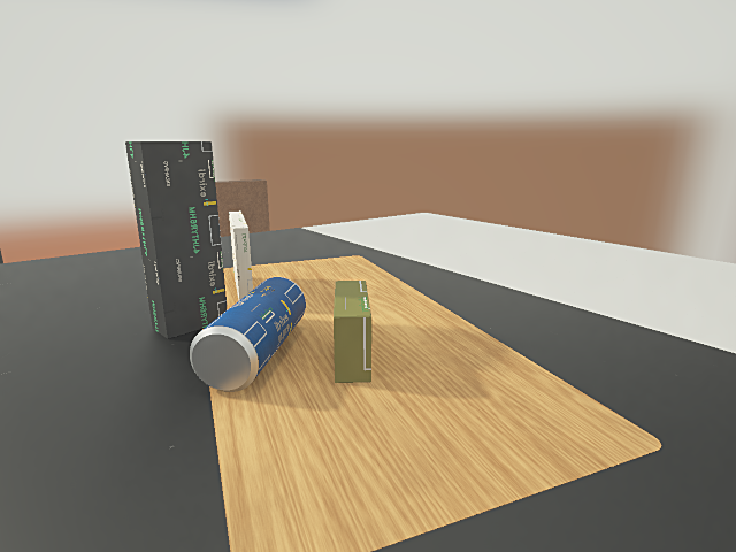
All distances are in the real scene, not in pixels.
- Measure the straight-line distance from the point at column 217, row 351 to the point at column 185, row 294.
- 132 millimeters.
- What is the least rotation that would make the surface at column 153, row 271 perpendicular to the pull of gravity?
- 89°.
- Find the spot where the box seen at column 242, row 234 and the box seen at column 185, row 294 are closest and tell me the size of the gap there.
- 27 millimeters.
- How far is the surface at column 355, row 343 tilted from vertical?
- 0°.
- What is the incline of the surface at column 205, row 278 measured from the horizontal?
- 90°.
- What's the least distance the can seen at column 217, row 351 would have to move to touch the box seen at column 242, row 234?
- 52 millimeters.
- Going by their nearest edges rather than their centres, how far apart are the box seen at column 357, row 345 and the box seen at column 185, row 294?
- 121 millimeters.
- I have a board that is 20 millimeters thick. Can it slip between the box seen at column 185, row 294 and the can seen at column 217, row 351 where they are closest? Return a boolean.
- True
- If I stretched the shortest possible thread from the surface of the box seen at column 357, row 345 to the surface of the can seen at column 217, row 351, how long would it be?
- 33 millimeters.
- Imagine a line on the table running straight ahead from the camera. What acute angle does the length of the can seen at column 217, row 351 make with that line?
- 8°.
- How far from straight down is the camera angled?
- 74°.
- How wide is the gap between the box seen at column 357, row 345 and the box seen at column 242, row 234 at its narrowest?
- 124 millimeters.
